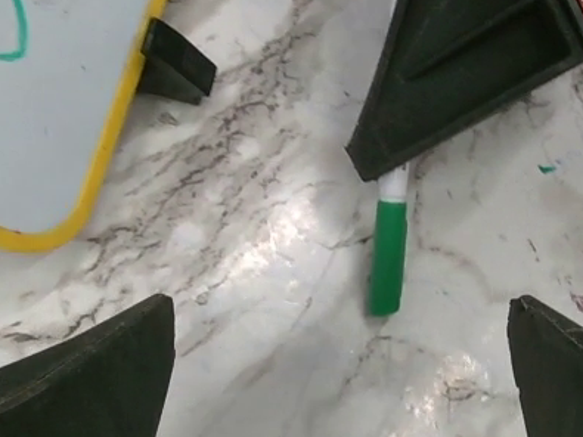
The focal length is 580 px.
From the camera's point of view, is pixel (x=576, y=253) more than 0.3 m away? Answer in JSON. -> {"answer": false}
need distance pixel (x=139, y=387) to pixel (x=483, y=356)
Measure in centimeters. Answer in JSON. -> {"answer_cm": 14.3}
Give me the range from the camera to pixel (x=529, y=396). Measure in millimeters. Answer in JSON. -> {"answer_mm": 125}
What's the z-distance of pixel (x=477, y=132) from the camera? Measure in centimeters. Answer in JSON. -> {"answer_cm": 24.9}
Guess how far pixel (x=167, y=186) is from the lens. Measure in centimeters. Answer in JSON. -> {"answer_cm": 21.9}
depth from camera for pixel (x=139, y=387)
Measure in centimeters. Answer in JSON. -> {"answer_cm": 12.5}
